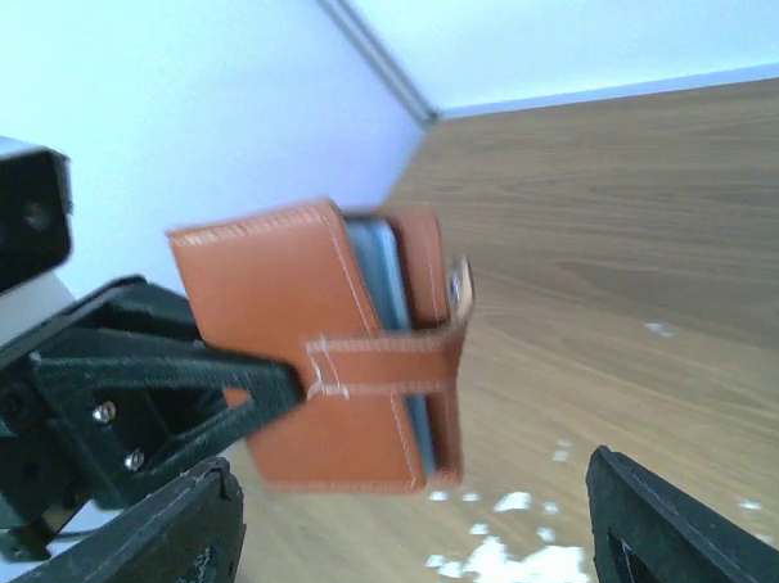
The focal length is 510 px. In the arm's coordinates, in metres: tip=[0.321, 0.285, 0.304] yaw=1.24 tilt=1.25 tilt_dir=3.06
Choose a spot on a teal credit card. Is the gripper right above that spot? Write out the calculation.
Teal credit card: pixel (373, 238)
Where the gripper would land: below the picture
Gap right in the picture ~ -0.009 m
Gap up in the picture ~ 0.070 m
Picture right, in the arm's axes = (cos(yaw), sin(yaw)) = (cos(1.24), sin(1.24)) = (0.325, 0.946)
Picture up, in the arm's axes = (-sin(yaw), cos(yaw)) = (-0.946, 0.325)
Move = gap right * picture right + gap up * picture up = -0.009 * (0.325, 0.946) + 0.070 * (-0.946, 0.325) = (-0.069, 0.014) m
New position = tip + move = (0.321, 0.285) + (-0.069, 0.014) = (0.252, 0.299) m
Length of the move = sqrt((-0.069)**2 + 0.014**2) = 0.070 m
Lined up (within 0.02 m)? 0.070 >= 0.02, so no
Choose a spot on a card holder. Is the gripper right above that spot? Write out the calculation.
Card holder: pixel (273, 279)
Where the gripper would land: below the picture
Gap right in the picture ~ -0.040 m
Gap up in the picture ~ 0.065 m
Picture right, in the arm's axes = (cos(yaw), sin(yaw)) = (cos(1.24), sin(1.24)) = (0.325, 0.946)
Picture up, in the arm's axes = (-sin(yaw), cos(yaw)) = (-0.946, 0.325)
Move = gap right * picture right + gap up * picture up = -0.040 * (0.325, 0.946) + 0.065 * (-0.946, 0.325) = (-0.074, -0.017) m
New position = tip + move = (0.321, 0.285) + (-0.074, -0.017) = (0.247, 0.268) m
Length of the move = sqrt((-0.074)**2 + (-0.017)**2) = 0.076 m
Lined up (within 0.02 m)? 0.076 >= 0.02, so no
